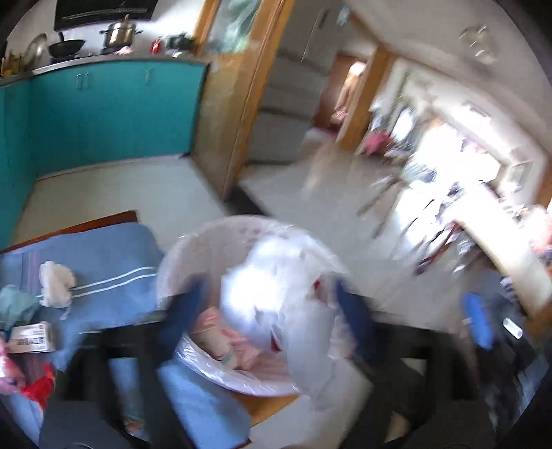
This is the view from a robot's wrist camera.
**Quick one: depth of the point at <299, 146> (metres)?**
1.93 m.

**Quick one: depth of the point at <415, 145> (metres)?**
3.51 m.

**Quick one: depth of the point at <219, 101> (metres)?**
1.09 m.

**Quick one: depth of the point at <387, 99> (metres)?**
3.34 m.

**Quick one: depth of the point at <314, 113> (metres)?**
1.75 m.

